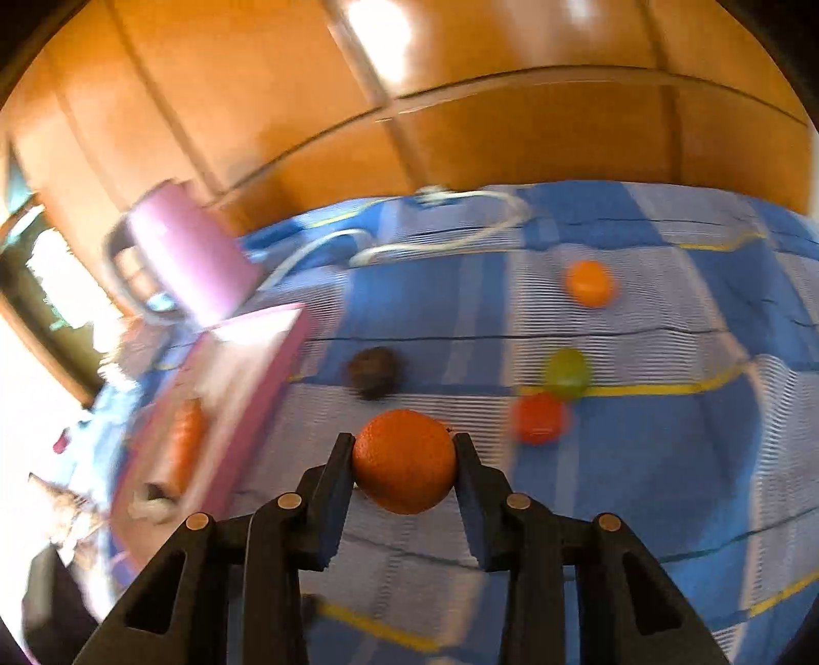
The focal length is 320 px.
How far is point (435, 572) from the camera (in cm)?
13.0
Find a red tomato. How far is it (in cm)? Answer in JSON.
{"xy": [538, 416], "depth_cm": 14.9}
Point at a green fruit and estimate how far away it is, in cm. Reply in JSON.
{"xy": [567, 375], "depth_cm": 15.3}
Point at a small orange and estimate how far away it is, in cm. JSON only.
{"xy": [405, 465], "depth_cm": 9.3}
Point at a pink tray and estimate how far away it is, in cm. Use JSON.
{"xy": [240, 363], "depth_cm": 32.0}
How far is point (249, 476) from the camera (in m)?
0.21
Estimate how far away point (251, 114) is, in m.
0.35
